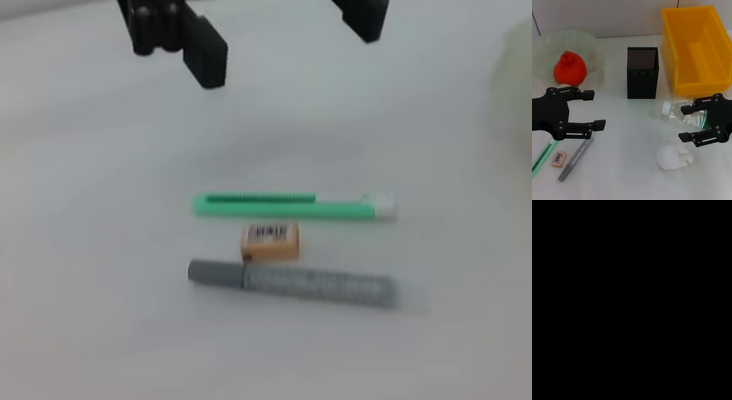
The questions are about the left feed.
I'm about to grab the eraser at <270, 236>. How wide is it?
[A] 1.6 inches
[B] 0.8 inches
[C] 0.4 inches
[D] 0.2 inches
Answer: [B] 0.8 inches
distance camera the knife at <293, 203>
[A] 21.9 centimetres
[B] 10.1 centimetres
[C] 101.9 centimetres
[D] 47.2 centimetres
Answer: [D] 47.2 centimetres
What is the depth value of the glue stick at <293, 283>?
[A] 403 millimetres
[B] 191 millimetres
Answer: [A] 403 millimetres
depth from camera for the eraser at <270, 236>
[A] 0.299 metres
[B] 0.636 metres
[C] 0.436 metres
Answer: [C] 0.436 metres
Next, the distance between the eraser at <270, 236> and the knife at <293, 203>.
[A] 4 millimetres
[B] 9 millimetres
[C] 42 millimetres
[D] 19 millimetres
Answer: [C] 42 millimetres
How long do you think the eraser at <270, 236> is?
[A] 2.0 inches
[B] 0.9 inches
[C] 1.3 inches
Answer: [C] 1.3 inches
